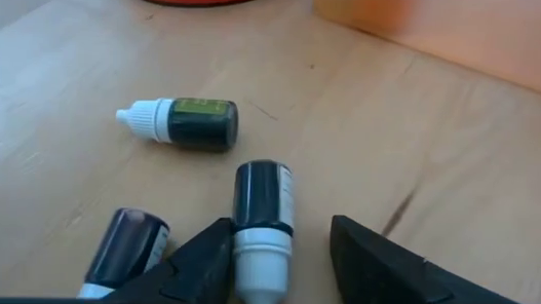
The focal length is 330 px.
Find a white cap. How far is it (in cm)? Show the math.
Position in the image: (146, 116)
Edges: (142, 137), (145, 101)
Apparent span = √((145 - 142)² + (137 - 101)²) = 36 px
True span ≈ 1.4 cm
Distance from the camera = focal length × true span / apparent span = 330 × 1.4 / 36 = 12.8 cm
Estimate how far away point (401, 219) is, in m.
0.110
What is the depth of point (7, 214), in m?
0.123
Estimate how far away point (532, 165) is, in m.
0.118
